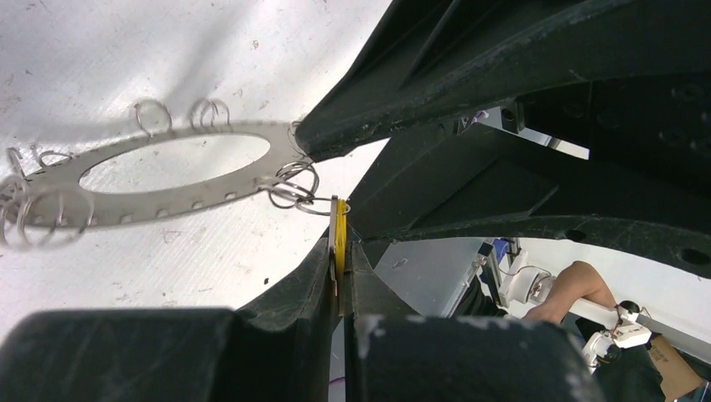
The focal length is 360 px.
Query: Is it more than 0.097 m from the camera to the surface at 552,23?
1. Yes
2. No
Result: 2.
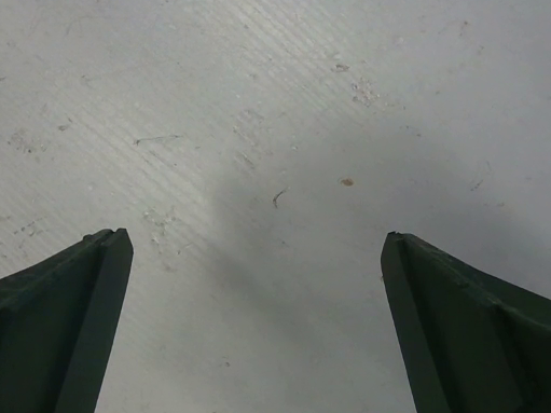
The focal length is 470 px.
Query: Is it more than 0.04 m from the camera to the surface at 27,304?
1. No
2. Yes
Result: 2.
